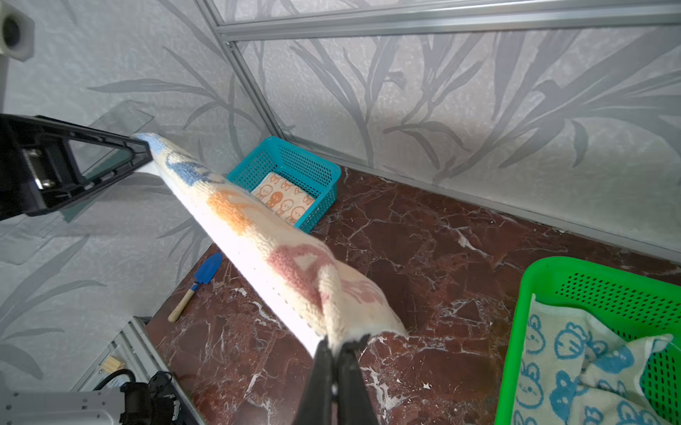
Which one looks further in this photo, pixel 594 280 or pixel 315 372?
pixel 594 280

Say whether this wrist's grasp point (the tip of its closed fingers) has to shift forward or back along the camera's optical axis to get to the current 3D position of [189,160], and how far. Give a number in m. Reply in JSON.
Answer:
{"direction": "forward", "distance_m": 0.097}

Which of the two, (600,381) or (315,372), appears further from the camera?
(600,381)

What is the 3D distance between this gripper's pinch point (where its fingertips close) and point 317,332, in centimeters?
0.9

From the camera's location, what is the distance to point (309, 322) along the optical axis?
0.094 metres

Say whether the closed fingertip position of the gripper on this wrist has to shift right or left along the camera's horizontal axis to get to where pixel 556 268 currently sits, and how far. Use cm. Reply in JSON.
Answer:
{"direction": "right", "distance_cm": 37.7}

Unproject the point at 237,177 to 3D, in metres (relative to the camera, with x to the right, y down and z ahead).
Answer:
(-0.310, -0.112, 0.790)

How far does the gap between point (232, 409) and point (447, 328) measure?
0.482 meters

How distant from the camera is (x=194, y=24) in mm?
629

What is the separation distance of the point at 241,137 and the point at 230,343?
601 millimetres

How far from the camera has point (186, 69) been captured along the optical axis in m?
0.644

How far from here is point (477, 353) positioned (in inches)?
17.49

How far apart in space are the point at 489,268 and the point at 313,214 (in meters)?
0.421

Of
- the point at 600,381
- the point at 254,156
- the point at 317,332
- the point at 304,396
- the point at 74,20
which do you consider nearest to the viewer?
the point at 304,396

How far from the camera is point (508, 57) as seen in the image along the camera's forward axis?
37.9cm

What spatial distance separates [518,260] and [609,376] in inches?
7.85

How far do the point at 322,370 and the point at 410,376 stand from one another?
18.81 inches

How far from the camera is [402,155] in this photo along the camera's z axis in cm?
66.9

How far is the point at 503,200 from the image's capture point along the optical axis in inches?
23.09

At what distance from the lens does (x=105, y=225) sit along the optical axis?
613 millimetres

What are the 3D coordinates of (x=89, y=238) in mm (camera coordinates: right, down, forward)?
(-599, 56, 594)

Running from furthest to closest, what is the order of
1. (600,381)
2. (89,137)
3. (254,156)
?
1. (254,156)
2. (600,381)
3. (89,137)

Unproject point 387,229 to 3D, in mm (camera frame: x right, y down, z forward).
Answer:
(146, 39, 631)

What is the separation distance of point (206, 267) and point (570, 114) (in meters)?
0.894

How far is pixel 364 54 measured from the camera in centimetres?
50.8

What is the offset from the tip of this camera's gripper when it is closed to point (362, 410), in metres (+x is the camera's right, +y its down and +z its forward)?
(0.009, -0.004, -0.033)
